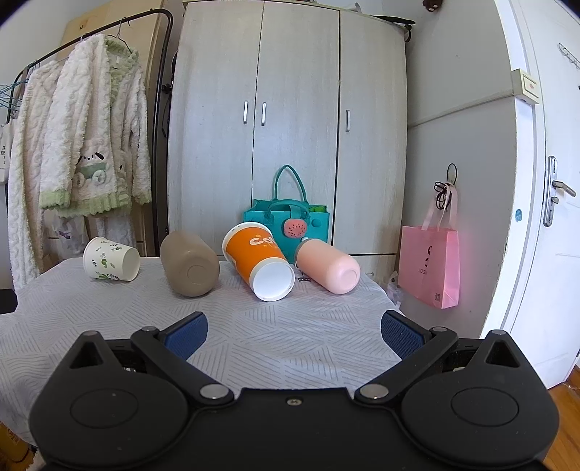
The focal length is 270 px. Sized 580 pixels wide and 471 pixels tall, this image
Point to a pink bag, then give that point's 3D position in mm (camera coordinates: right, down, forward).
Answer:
[430, 268], at (486, 57, 871)

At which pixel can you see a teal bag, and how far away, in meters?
(286, 221), 0.900 meters

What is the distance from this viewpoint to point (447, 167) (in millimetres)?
881

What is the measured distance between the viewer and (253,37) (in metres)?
0.87

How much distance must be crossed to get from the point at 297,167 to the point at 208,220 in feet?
1.41

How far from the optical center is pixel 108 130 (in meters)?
0.66

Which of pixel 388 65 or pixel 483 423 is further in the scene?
pixel 388 65

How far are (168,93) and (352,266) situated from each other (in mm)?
1373

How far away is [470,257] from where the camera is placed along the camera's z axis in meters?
0.75

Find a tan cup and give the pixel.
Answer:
(189,263)

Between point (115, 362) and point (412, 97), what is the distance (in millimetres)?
1419

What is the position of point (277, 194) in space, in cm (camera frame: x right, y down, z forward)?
(-6.3, -23.7, 107.9)

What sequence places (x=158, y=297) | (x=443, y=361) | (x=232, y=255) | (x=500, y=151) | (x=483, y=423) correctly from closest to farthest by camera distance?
1. (x=483, y=423)
2. (x=443, y=361)
3. (x=158, y=297)
4. (x=232, y=255)
5. (x=500, y=151)

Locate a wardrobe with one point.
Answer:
(290, 127)

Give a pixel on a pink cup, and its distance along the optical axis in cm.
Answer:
[328, 265], 38.0 cm

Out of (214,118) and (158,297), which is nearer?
(158,297)

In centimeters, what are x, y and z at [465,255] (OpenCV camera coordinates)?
(57.9, 1.2, 77.1)

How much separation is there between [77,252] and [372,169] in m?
1.54

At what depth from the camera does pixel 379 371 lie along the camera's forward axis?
22.8 cm

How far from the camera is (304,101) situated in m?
1.00

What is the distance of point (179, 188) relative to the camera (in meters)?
1.01

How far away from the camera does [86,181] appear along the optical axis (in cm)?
63.8

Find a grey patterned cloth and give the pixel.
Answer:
[290, 319]
